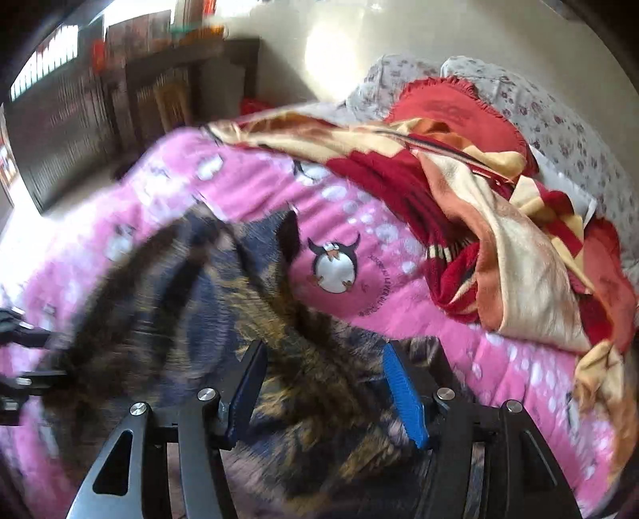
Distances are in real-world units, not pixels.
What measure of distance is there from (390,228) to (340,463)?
0.583 ft

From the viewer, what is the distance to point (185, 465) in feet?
0.14

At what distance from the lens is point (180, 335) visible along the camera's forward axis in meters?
0.14

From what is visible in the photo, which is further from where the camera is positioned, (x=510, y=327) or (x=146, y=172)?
(x=146, y=172)

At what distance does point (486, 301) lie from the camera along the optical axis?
0.518 feet

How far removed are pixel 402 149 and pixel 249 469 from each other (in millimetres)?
325

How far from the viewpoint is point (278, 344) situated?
12.1 centimetres

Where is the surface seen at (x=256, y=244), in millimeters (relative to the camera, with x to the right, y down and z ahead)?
(-41, -25, 152)

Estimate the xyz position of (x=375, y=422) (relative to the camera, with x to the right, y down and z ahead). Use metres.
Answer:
(0.030, 0.078, 0.119)

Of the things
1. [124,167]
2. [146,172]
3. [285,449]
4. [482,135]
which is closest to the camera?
[285,449]

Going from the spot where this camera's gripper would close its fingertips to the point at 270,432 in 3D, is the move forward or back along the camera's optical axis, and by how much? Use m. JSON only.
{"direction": "back", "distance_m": 0.022}

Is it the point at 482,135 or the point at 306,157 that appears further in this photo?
the point at 482,135

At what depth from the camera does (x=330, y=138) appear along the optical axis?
23.5 cm

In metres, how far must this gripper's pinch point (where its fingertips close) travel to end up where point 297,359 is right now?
0.02

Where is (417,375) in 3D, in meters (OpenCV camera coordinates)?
(0.037, 0.035, 0.085)

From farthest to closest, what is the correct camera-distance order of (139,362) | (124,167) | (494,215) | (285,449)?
(124,167), (494,215), (139,362), (285,449)

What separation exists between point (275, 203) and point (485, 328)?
20.3 cm

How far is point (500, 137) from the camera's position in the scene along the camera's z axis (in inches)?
13.07

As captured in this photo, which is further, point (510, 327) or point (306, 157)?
point (306, 157)

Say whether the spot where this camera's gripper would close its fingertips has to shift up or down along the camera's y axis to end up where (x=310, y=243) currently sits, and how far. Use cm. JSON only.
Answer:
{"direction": "up", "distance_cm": 6.7}

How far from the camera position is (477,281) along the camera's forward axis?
163mm

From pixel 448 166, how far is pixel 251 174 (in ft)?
0.69

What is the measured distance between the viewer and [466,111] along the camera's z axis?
374mm

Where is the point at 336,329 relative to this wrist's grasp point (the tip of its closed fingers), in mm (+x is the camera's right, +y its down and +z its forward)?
(8, -9, 14)

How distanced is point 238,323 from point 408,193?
7.04 inches

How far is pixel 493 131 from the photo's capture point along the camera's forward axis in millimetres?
340

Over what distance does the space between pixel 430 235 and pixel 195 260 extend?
0.614 feet
